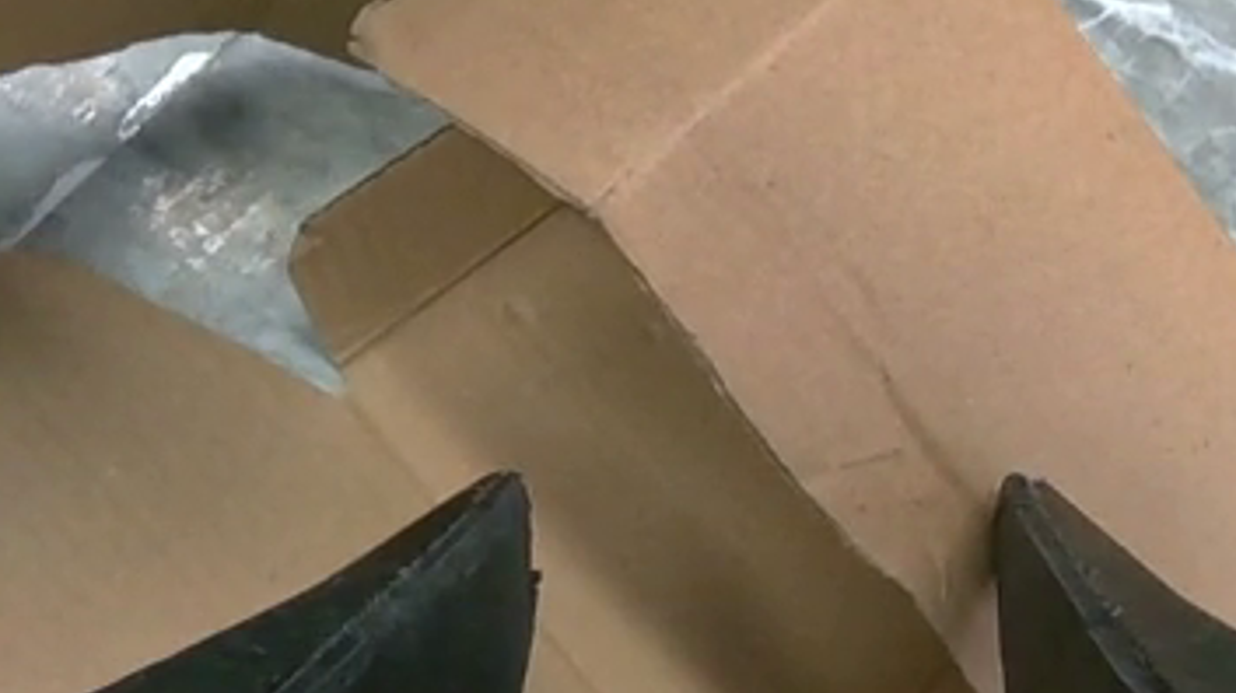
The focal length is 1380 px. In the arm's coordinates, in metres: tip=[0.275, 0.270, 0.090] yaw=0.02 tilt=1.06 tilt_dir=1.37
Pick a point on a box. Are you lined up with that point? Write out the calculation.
Box: at (793, 236)
Going straight down, the gripper lands at: (758, 513)
Error right in the image ≈ -0.001 m
Error up in the image ≈ 0.028 m
Image right, in the arm's axes = (cos(yaw), sin(yaw)) = (cos(0.02), sin(0.02)) = (1.000, 0.020)
Image up, in the arm's axes = (-sin(yaw), cos(yaw)) = (-0.020, 1.000)
Move = error right × image right + error up × image up = -0.001 × (1.000, 0.020) + 0.028 × (-0.020, 1.000) = (-0.002, 0.028) m
Target = tip + move = (0.275, 0.270) + (-0.002, 0.028) = (0.273, 0.298) m
Distance to move = √((-0.002)² + 0.028²) = 0.028 m
Lined up (within 0.02 m)? 0.028 ≥ 0.02, so no
